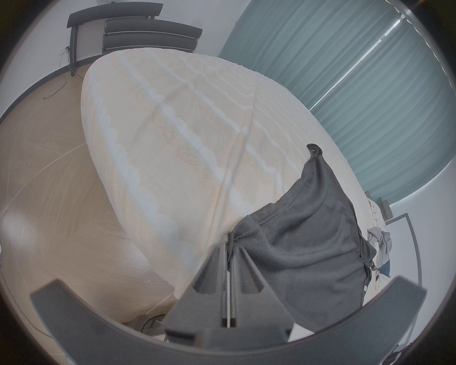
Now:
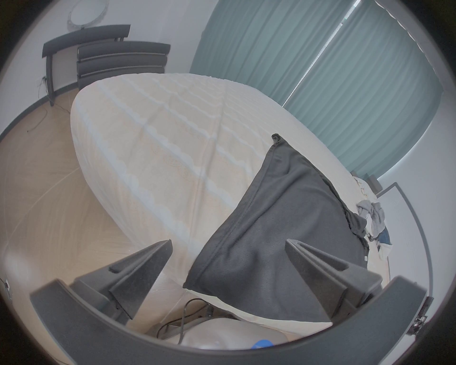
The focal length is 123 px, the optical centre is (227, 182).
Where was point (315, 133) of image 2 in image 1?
[338, 145]
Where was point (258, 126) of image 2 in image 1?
[290, 128]
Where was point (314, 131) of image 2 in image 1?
[337, 143]
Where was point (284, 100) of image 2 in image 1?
[312, 104]
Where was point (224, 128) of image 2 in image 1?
[255, 124]
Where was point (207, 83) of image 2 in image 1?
[238, 71]
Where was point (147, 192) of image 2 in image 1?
[149, 195]
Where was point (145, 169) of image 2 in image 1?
[151, 162]
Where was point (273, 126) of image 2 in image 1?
[303, 131]
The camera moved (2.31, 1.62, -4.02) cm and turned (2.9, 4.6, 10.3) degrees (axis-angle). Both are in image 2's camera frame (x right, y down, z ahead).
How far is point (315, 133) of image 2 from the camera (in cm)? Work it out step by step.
Match in image 1: (338, 145)
Lens distortion: too large to triangulate
Estimated depth ≈ 129.1 cm
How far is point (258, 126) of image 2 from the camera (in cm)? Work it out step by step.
Match in image 1: (290, 128)
Lens distortion: too large to triangulate
Estimated depth ≈ 36.4 cm
